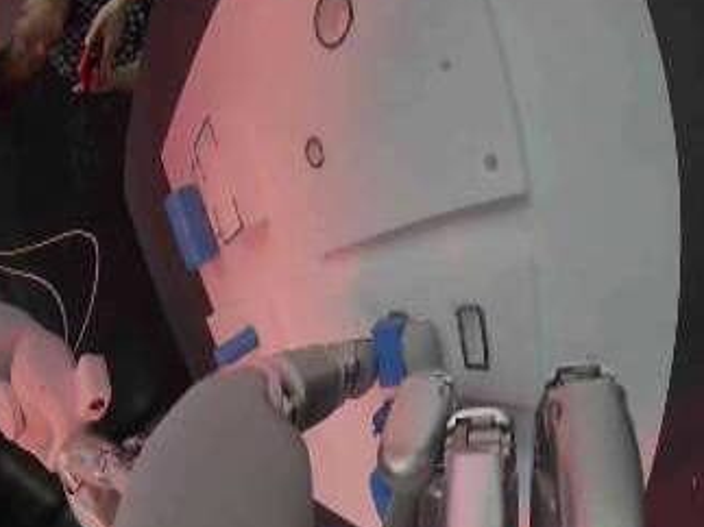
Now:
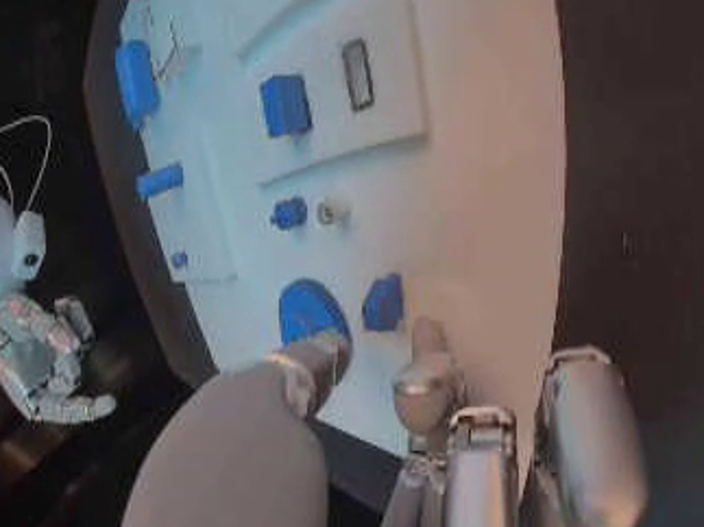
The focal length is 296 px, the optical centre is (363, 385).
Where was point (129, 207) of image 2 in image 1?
[184, 319]
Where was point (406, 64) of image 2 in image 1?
[526, 337]
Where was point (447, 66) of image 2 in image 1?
[566, 342]
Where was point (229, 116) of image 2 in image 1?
[311, 305]
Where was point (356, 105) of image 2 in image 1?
[469, 360]
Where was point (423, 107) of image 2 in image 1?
[538, 377]
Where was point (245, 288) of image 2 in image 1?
[327, 442]
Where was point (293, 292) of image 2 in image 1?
[388, 477]
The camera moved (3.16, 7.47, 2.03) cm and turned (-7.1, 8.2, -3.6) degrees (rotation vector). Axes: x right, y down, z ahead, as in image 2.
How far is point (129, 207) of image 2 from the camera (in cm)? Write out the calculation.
Match in image 1: (184, 319)
Lens distortion: too large to triangulate
Estimated depth: about 37.6 cm
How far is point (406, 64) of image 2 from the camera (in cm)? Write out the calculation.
Match in image 1: (526, 337)
Lens distortion: too large to triangulate
Estimated depth: about 8.7 cm
